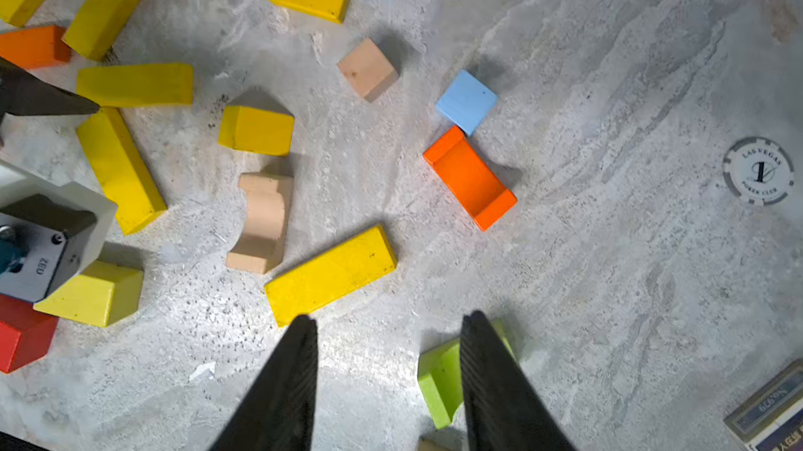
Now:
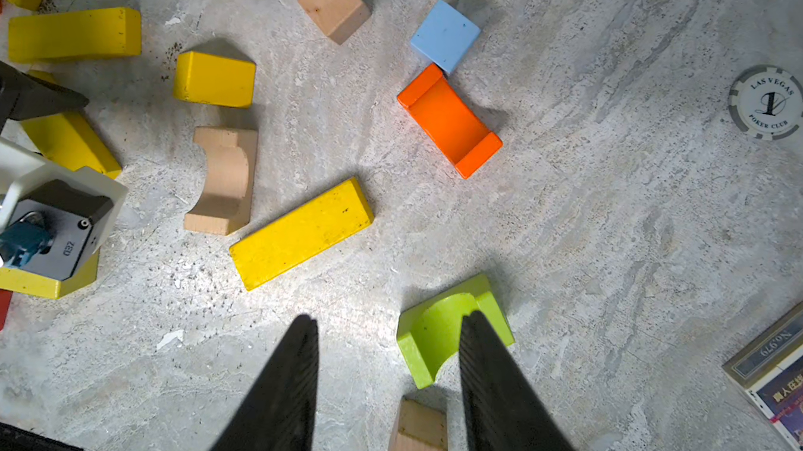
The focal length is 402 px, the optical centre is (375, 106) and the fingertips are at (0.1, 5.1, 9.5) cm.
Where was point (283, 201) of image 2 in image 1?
[314, 243]
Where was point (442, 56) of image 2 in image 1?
[464, 119]
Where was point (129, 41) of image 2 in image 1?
[182, 92]
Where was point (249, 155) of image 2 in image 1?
[285, 199]
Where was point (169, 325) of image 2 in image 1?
[202, 357]
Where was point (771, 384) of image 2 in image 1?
[769, 439]
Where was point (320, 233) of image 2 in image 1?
[349, 275]
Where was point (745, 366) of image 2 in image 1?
[744, 421]
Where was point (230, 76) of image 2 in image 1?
[271, 127]
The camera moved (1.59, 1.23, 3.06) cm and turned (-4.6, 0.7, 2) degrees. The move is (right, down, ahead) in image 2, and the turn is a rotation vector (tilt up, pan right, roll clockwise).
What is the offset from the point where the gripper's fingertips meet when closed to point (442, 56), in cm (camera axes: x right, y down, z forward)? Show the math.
Match in image 1: (464, 119)
Lens distortion: small, but non-square pixels can throw off triangulation
Depth ≈ 23.4 cm
Right of the camera ≈ 3.9 cm
Down from the camera ≈ -2.7 cm
Offset = (right, down, depth) - fingertips = (3.9, -2.7, 23.4) - (0.1, 5.1, 9.5) = (3.8, -7.8, 13.9) cm
If I closed now, would that point be between the fingertips? no
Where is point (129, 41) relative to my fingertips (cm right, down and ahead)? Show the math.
Match in image 1: (182, 92)
Lens distortion: small
Corrected for the turn = (182, 92) rotated by (4.6, -0.7, -2) degrees = (174, 66)
Shift in x = 174 - 129 = 45 px
Pixels from centre = 174 - 375 = -201 px
Depth = (focal length × move right - pixels from centre × move ahead) / shift = (402 × 1.59 - (-201) × 3.06) / 45 = (639.18 - (-615.06)) / 45 = 1254.24 / 45 = 27.9 cm
Right of the camera ≈ -17.2 cm
Down from the camera ≈ -4.2 cm
Offset = (right, down, depth) - fingertips = (-17.2, -4.2, 27.9) - (0.1, 5.1, 9.5) = (-17.3, -9.3, 18.4) cm
If I closed now, would that point be between the fingertips? no
